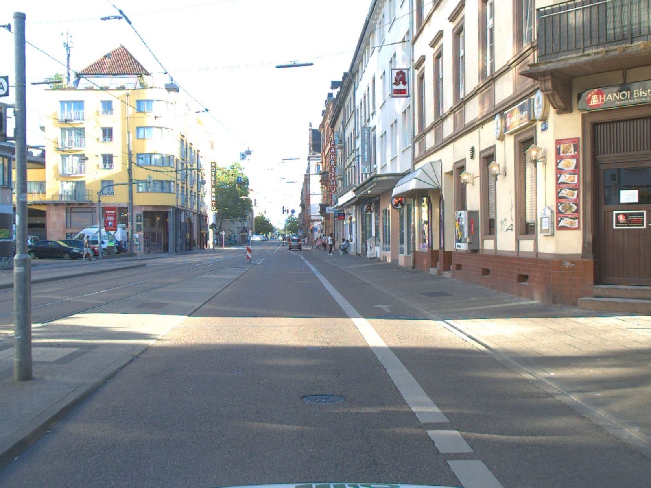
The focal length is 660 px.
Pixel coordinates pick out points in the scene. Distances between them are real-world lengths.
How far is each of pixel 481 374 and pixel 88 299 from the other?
44.8 ft

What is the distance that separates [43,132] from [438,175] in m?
63.1

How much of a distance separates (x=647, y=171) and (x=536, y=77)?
3.08m

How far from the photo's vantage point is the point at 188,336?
1013 centimetres

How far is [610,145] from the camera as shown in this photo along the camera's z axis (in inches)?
481

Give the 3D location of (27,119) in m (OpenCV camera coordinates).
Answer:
(-2.95, -1.18, 6.43)

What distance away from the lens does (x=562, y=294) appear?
12.6 metres

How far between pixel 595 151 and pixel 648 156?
911mm

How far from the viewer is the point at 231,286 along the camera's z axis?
2050cm

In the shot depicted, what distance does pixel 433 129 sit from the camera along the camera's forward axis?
23.3 m

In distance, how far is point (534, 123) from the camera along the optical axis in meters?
13.7

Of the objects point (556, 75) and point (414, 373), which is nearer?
point (414, 373)

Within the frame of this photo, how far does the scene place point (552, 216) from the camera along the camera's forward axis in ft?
41.8

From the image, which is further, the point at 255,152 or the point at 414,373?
the point at 255,152

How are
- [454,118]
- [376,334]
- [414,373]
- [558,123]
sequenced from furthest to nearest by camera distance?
[454,118] > [558,123] > [376,334] > [414,373]

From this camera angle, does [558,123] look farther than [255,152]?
No

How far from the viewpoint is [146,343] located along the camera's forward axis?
9228 millimetres

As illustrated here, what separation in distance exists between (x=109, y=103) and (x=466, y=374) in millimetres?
69298

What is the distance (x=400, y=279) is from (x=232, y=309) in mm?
9149

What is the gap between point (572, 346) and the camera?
8858 mm

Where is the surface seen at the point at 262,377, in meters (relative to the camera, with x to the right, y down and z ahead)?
(-0.68, 1.37, 7.09)

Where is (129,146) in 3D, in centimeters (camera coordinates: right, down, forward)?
(-2110, -1000, 7039)

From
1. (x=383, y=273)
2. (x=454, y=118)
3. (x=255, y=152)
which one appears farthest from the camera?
(x=255, y=152)
